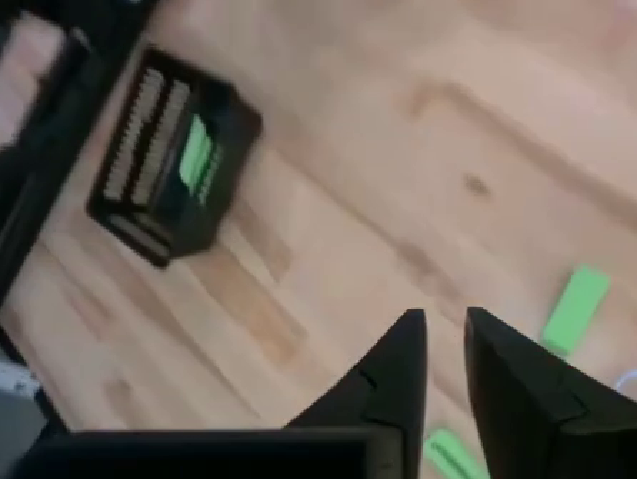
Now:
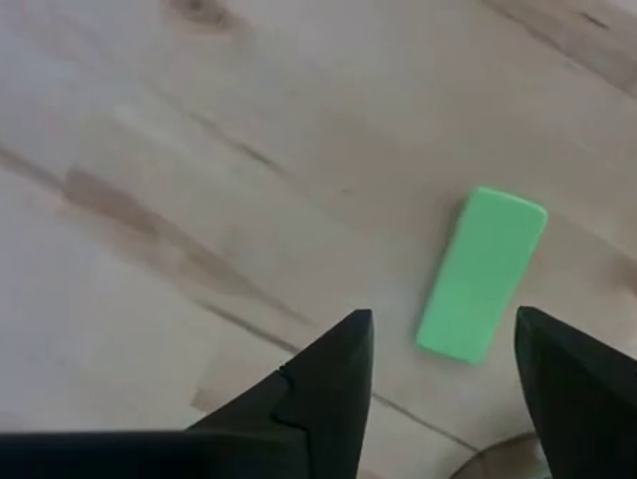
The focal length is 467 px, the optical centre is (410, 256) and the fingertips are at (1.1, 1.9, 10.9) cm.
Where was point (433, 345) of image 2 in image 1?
[551, 339]
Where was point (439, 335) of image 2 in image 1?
[554, 333]
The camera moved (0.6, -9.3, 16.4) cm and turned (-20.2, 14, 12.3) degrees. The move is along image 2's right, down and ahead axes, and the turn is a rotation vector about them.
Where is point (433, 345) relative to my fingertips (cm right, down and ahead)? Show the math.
In image 1: (551, 339)
Lens distortion: small
With the camera's turn undone = (551, 339) rotated by (20.2, -14, -12.3) degrees = (430, 154)
Parallax in y = 154 - 345 = -191 px
Pixels from centre = 154 - 256 = -102 px
Depth = (focal length * move down - pixels from centre * move ahead) / parallax = (467 * (-9.3) - (-102) * 16.4) / (-191) = (-4343.1 - (-1672.8)) / (-191) = -2670.3 / (-191) = 14.0 cm
Right of the camera = (x - centre x) * depth / focal length = (433 - 410) * 14.0 / 467 = 0.7 cm
Down from the camera = (y - centre y) * depth / focal length = (345 - 256) * 14.0 / 467 = 2.7 cm
From the fingertips = (right, down, depth) - fingertips = (0.7, 2.7, 14.0) - (1.1, 1.9, 10.9) = (-0.4, 0.8, 3.1) cm
Between the fingers? no
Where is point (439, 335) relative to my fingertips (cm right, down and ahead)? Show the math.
In image 1: (554, 333)
Lens distortion: small
With the camera's turn undone = (554, 333) rotated by (20.2, -14, -12.3) degrees = (431, 148)
Parallax in y = 148 - 335 = -187 px
Pixels from centre = 148 - 256 = -108 px
Depth = (focal length * move down - pixels from centre * move ahead) / parallax = (467 * (-9.3) - (-108) * 16.4) / (-187) = (-4343.1 - (-1771.2)) / (-187) = -2571.9 / (-187) = 13.8 cm
Right of the camera = (x - centre x) * depth / focal length = (439 - 410) * 13.8 / 467 = 0.9 cm
Down from the camera = (y - centre y) * depth / focal length = (335 - 256) * 13.8 / 467 = 2.3 cm
From the fingertips = (right, down, depth) - fingertips = (0.9, 2.3, 13.8) - (1.1, 1.9, 10.9) = (-0.2, 0.4, 2.9) cm
Between the fingers? no
